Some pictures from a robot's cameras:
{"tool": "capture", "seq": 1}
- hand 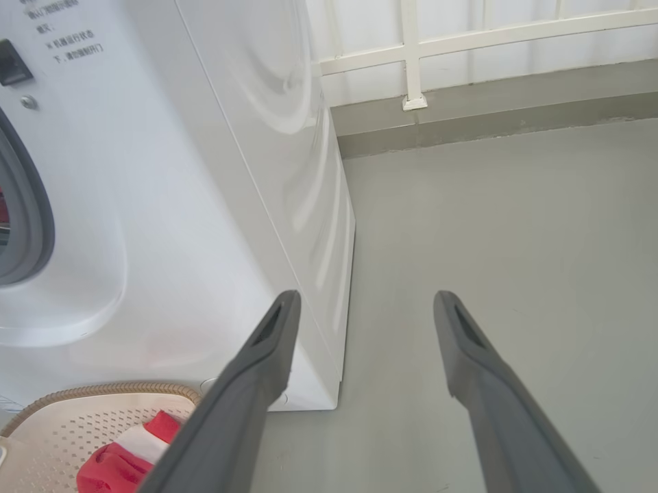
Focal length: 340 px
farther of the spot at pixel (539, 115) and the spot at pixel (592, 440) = The spot at pixel (539, 115).
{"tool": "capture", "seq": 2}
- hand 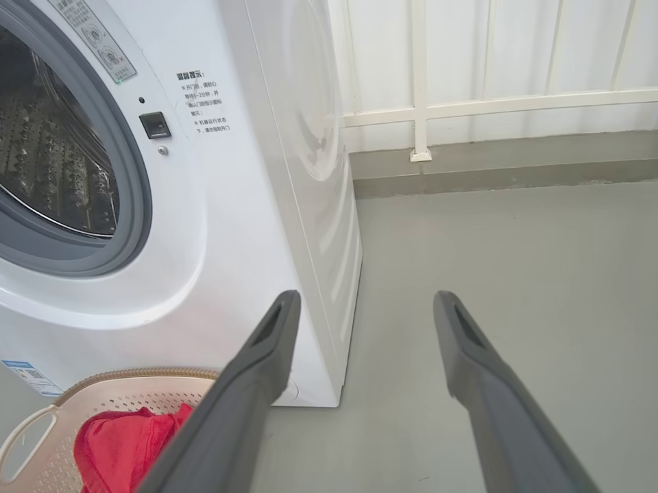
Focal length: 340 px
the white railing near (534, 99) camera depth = 0.986 m.
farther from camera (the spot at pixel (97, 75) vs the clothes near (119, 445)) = The clothes near (119, 445).
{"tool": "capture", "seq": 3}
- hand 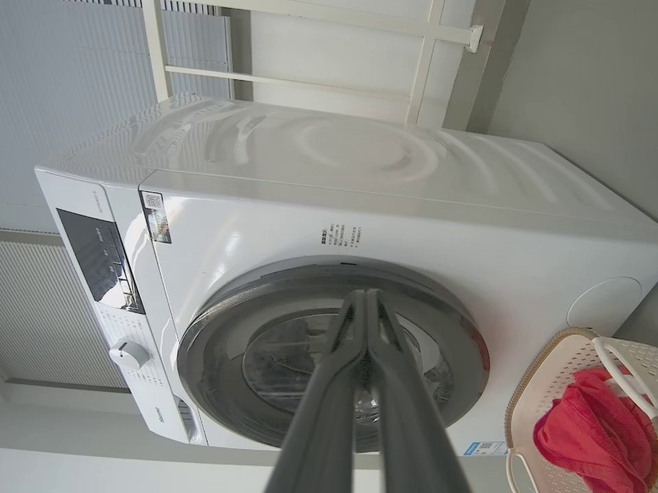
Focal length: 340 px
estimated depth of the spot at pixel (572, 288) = 0.428 m.
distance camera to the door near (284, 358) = 0.567 m.
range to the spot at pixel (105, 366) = 1.876 m.
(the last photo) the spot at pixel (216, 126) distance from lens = 0.585 m.
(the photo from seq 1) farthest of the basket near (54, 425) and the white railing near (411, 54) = The white railing.
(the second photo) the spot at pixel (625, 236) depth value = 0.746 m.
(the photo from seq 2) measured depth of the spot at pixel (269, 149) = 0.311 m.
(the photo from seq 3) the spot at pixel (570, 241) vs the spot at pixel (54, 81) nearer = The spot at pixel (570, 241).
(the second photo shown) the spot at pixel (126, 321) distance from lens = 0.472 m.
